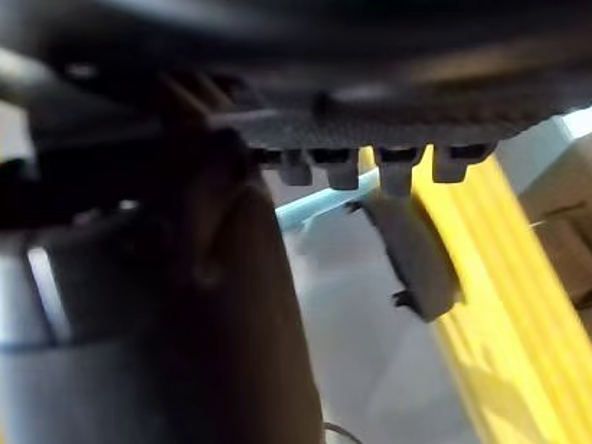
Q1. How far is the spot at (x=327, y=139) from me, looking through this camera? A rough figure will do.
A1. The camera is 0.08 meters from the spot at (x=327, y=139).

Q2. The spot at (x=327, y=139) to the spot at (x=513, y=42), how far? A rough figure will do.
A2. The distance is about 0.03 meters.

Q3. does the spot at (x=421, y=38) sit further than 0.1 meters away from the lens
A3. no

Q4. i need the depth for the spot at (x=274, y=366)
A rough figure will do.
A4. 0.07 meters or so.

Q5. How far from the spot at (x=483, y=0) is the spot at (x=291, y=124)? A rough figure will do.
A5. roughly 0.03 meters

